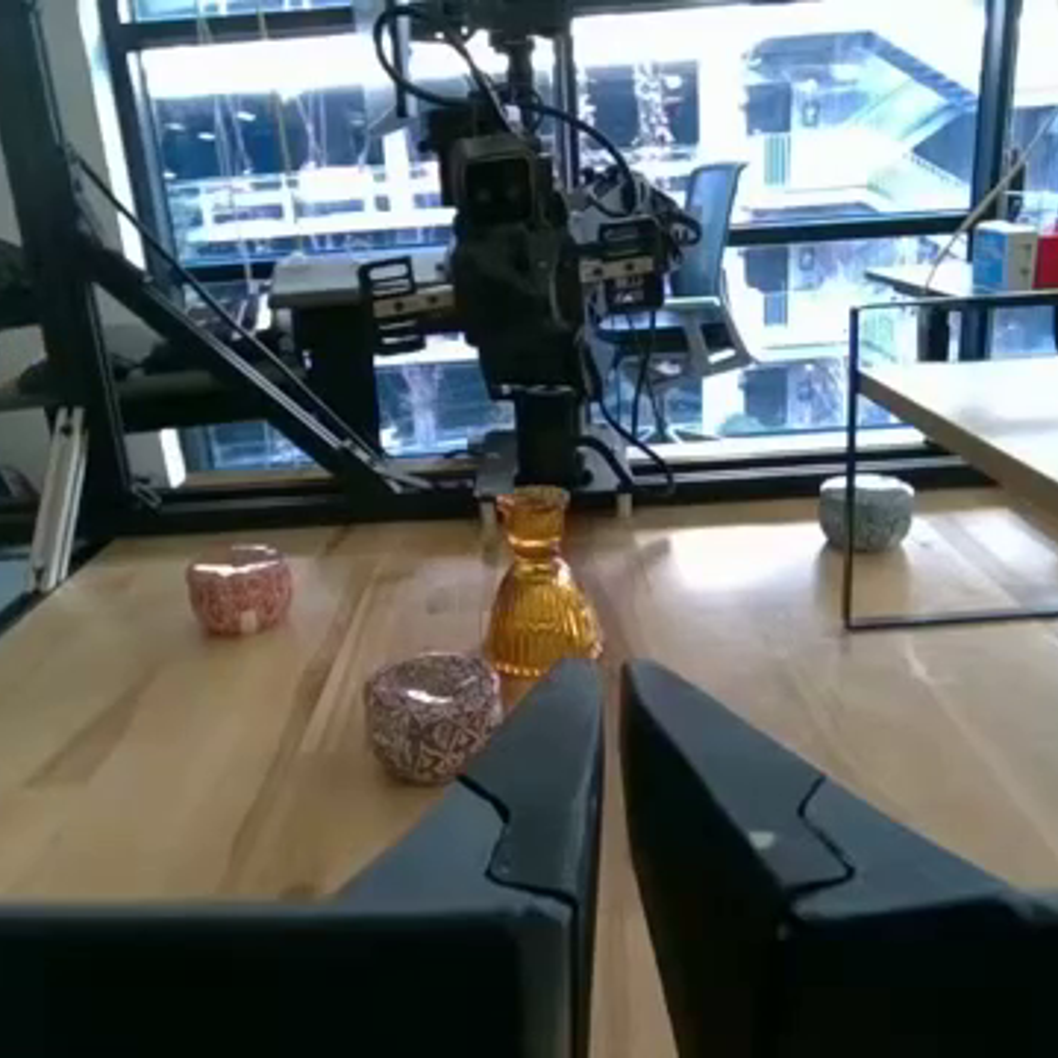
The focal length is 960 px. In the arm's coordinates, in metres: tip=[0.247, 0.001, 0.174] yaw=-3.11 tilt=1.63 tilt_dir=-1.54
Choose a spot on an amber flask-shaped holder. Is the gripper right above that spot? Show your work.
Amber flask-shaped holder: pixel (545, 627)
Spot straight below the gripper: below the picture
Gap right in the picture ≈ -0.015 m
Gap up in the picture ≈ 0.376 m
Picture right, in the arm's axes = (cos(yaw), sin(yaw)) = (cos(-3.11), sin(-3.11)) = (-1.000, -0.032)
Picture up, in the arm's axes = (-sin(yaw), cos(yaw)) = (0.032, -1.000)
Move = gap right · picture right + gap up · picture up = -0.015 · (-1.000, -0.032) + 0.376 · (0.032, -1.000) = (0.027, -0.376) m
Goal = tip + move = (0.247, 0.001) + (0.027, -0.376) = (0.274, -0.375) m
Length of the move = √(0.027² + (-0.376)²) = 0.377 m
Lined up (within 0.02 m)? 0.377 ≥ 0.02, so no
